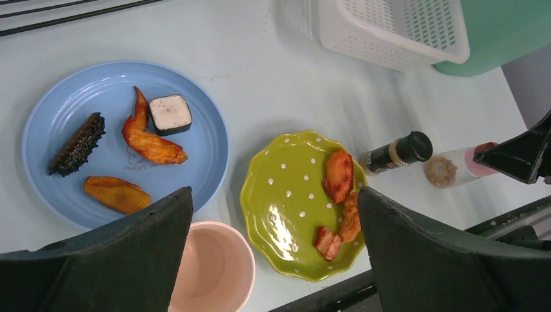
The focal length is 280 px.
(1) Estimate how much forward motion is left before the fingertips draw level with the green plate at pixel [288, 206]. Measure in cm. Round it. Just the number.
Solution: 11
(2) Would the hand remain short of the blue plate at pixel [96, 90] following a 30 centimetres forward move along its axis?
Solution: no
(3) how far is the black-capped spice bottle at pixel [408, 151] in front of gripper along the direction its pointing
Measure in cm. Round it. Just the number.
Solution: 15
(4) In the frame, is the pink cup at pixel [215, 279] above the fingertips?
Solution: no
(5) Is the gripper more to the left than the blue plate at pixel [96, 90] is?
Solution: no
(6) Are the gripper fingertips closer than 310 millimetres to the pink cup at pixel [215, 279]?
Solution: yes
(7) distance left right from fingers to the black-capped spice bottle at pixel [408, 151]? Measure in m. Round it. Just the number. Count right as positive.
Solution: +0.17
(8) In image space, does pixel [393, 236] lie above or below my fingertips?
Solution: below
